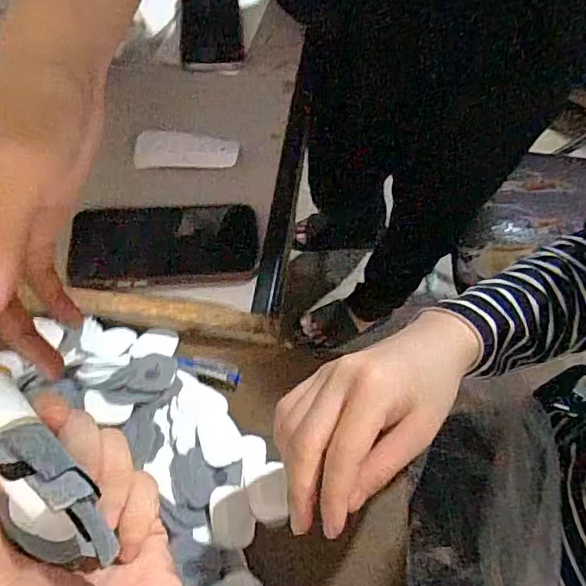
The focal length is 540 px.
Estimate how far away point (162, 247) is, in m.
0.469
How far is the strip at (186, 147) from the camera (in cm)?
55.0
